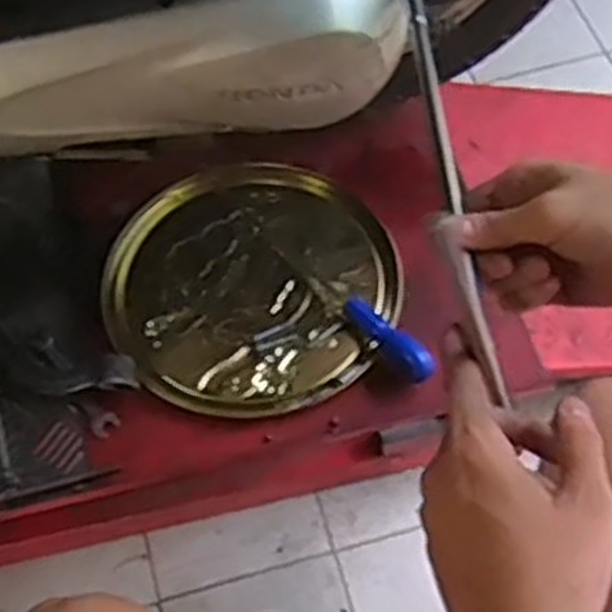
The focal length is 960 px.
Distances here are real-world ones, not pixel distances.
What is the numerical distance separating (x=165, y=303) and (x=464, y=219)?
0.428 metres

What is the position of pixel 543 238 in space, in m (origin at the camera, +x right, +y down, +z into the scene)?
(0.115, -0.033, 0.471)

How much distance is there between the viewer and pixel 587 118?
1275mm

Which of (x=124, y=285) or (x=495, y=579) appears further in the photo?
(x=124, y=285)

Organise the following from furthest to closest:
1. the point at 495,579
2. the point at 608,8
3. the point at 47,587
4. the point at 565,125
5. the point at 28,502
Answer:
the point at 608,8
the point at 565,125
the point at 47,587
the point at 28,502
the point at 495,579

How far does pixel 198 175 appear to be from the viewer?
939 millimetres

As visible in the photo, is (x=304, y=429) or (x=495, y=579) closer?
(x=495, y=579)

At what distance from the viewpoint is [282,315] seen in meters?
0.858

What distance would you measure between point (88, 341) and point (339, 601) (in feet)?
1.320

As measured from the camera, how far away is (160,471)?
778 mm

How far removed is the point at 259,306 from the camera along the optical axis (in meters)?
0.861

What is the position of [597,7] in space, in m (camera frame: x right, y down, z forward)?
(0.434, -0.445, 1.451)

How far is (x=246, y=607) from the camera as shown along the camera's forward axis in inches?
41.13

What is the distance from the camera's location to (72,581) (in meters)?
1.062

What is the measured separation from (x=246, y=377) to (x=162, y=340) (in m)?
0.088

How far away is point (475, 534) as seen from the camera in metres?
0.402

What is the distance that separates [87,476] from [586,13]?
1.062 m

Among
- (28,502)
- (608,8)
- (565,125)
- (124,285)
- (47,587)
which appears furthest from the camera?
(608,8)

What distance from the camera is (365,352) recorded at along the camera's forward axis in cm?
84.4

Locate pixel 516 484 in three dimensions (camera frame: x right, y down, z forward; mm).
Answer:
(86, 73, 399)

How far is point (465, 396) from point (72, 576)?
0.756 metres

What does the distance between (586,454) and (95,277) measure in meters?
0.588

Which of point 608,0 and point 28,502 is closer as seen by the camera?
point 28,502
